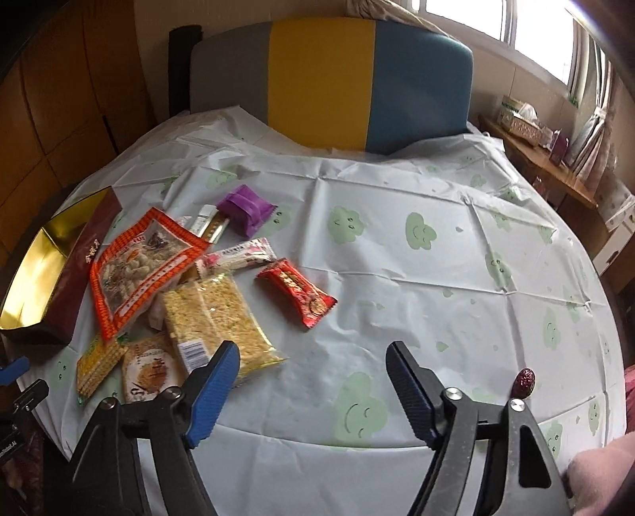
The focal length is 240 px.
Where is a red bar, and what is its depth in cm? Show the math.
Position in the image: (297, 291)
Edge pixels: (272, 263), (323, 316)
Size in the image = √((323 − 272)² + (316 − 263)²) = 74 px
Physical size ≈ 7.3 cm
Depth = focal length × physical size ÷ size in the image = 240 × 7.3 ÷ 74 = 23.7 cm
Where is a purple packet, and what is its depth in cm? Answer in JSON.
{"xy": [246, 208], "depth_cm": 27.2}
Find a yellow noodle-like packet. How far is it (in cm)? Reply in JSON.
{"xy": [222, 317], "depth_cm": 19.3}
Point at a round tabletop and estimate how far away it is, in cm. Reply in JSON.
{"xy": [397, 246], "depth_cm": 27.7}
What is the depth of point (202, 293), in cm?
20.4
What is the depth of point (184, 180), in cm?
33.7
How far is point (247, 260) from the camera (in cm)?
24.9
